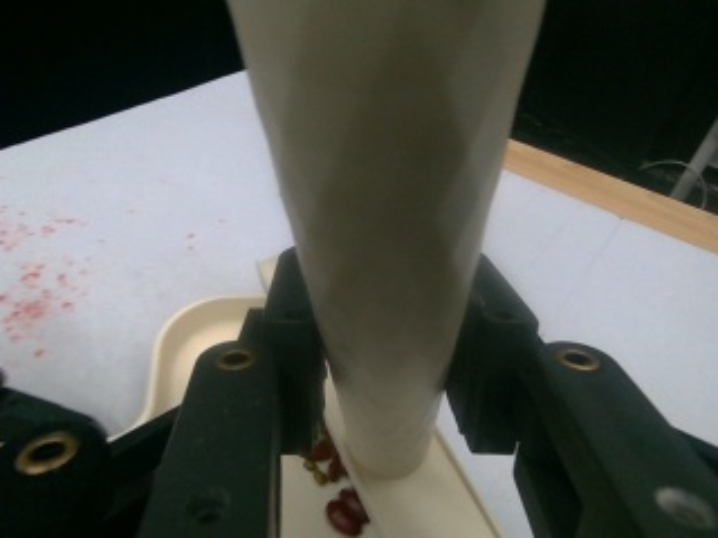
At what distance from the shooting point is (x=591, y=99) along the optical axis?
1.67 metres

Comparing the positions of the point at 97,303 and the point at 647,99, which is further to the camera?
the point at 647,99

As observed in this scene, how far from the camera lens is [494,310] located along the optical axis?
81mm

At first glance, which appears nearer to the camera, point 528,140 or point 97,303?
point 97,303

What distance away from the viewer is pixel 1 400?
16.4cm

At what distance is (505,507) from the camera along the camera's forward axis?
0.645 feet

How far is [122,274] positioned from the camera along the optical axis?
27.5cm

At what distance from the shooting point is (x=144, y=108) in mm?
439

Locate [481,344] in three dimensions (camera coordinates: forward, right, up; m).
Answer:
(0.080, 0.020, -0.012)

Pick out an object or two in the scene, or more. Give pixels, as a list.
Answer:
- brush handle (384, 225)

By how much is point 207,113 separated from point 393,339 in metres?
0.42

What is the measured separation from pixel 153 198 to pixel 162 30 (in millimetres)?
959

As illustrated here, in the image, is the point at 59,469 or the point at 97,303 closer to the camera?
the point at 59,469

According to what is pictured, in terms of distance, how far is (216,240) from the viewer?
1.004 ft

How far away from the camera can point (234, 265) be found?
290 millimetres

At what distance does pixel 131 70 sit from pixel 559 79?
1.41 meters

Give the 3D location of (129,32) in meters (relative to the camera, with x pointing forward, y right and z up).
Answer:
(1.026, -0.497, 0.512)

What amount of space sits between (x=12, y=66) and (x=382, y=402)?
3.548 feet
